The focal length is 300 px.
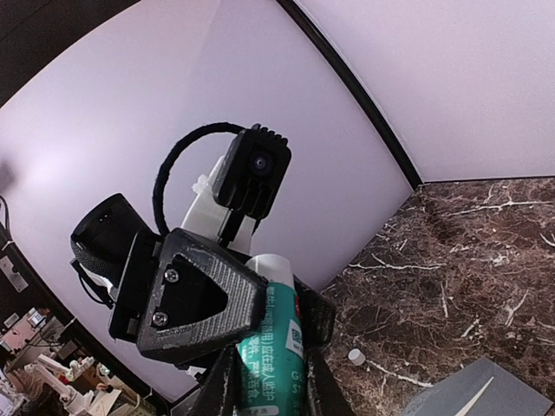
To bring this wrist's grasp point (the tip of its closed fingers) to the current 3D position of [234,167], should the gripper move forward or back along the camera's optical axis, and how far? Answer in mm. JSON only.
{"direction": "forward", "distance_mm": 86}

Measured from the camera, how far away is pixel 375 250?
0.73m

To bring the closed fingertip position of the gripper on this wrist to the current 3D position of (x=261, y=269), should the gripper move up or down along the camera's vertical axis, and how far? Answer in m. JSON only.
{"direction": "up", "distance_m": 0.028}

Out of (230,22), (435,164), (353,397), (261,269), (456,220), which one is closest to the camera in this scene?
(261,269)

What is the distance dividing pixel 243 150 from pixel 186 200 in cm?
54.2

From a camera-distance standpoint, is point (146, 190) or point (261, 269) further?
point (146, 190)

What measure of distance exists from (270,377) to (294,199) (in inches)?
27.57

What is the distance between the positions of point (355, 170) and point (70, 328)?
883 millimetres

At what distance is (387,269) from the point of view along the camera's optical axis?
0.63m

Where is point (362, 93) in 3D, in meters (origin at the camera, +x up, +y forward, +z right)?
(0.346, 0.817, 0.281)

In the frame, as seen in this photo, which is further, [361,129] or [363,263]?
[361,129]

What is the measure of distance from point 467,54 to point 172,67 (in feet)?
2.27

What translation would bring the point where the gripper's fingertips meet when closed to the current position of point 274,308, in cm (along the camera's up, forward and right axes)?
(1.8, 0.4, 0.1)

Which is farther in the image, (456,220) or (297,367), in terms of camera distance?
(456,220)

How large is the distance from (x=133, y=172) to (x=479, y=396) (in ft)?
2.55

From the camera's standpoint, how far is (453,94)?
0.57 m

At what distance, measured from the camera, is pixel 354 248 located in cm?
82.6

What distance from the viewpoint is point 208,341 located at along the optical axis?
0.10 meters

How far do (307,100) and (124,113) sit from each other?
0.48 meters

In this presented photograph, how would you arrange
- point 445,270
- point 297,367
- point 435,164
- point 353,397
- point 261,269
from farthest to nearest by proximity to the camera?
point 435,164 → point 445,270 → point 353,397 → point 261,269 → point 297,367

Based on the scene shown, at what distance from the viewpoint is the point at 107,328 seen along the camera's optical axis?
634mm

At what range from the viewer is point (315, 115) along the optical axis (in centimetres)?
79.1

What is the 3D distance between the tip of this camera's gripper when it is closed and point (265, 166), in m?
0.12

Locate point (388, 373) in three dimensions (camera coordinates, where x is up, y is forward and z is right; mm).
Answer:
(-263, 400, 190)

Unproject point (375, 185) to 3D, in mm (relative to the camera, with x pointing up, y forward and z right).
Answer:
(68, 852, 319)

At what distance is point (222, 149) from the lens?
28.16 inches

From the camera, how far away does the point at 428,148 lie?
2.482ft
